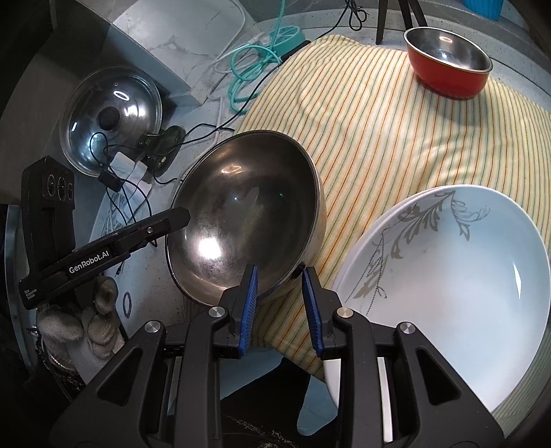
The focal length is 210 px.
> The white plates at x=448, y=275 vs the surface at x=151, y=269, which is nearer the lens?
The white plates at x=448, y=275
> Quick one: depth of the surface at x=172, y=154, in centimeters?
41.4cm
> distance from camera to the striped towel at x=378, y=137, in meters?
0.184m
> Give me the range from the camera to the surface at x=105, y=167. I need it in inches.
13.9in
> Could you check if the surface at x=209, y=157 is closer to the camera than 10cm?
No
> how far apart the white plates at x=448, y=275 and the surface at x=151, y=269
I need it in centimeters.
43.5cm
